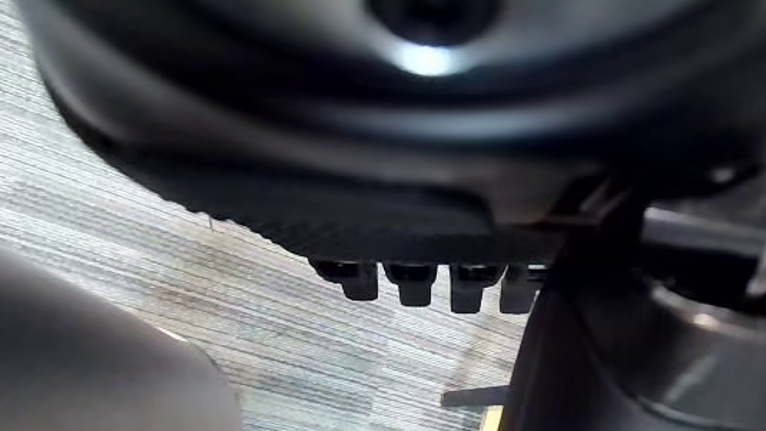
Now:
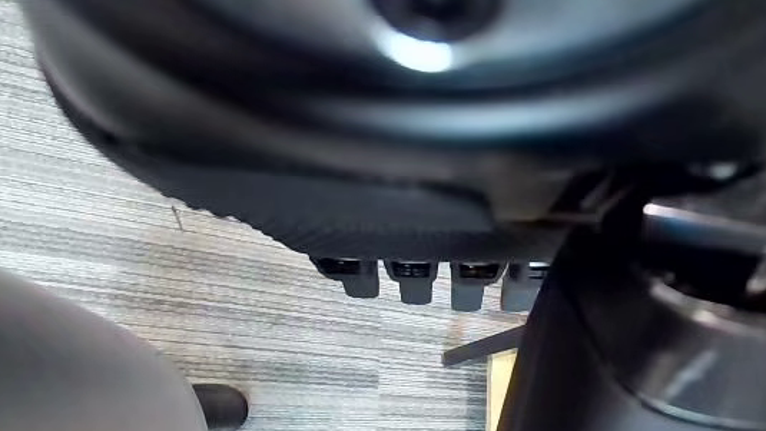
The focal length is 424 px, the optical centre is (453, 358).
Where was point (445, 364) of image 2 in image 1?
[443, 405]
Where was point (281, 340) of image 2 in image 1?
[283, 350]
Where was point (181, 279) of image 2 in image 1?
[199, 276]
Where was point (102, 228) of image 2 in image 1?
[135, 214]
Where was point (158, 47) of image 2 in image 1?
on the gripper
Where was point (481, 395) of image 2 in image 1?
out of view
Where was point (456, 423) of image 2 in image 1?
out of view
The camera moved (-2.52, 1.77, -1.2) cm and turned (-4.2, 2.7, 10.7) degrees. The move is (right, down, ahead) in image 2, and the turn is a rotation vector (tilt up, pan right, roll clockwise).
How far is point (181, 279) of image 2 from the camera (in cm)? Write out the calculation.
Same point in image 1: (199, 276)
Lens distortion: small
Corrected for the turn = (199, 276) rotated by (4.2, -2.7, -10.7) degrees = (153, 293)
Shift in x = 153 − 181 = -28 px
Pixels from centre = 153 − 453 = -300 px
Depth = (focal length × move right − pixels from centre × move ahead) ÷ shift = (424 × (-2.52) − (-300) × (-1.2)) ÷ (-28) = (-1068.48 − 360) ÷ (-28) = -1428.48 ÷ (-28) = 51.0 cm
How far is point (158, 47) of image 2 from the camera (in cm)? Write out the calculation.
Same point in image 1: it moves with the camera, so can't triangulate
Estimated depth ≈ 3.7 cm
